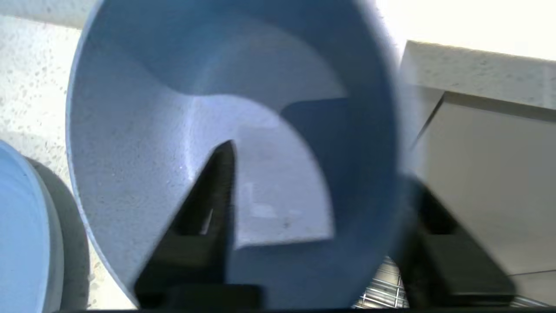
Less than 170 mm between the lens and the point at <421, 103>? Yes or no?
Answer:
no
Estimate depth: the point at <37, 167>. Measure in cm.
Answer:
The point at <37, 167> sits about 17.5 cm away.
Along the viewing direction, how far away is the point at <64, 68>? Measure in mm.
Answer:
It's about 209 mm away.
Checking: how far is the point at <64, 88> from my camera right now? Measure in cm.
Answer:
Approximately 20.3 cm.
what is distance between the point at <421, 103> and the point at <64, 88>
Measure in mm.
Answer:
It comes to 280 mm.
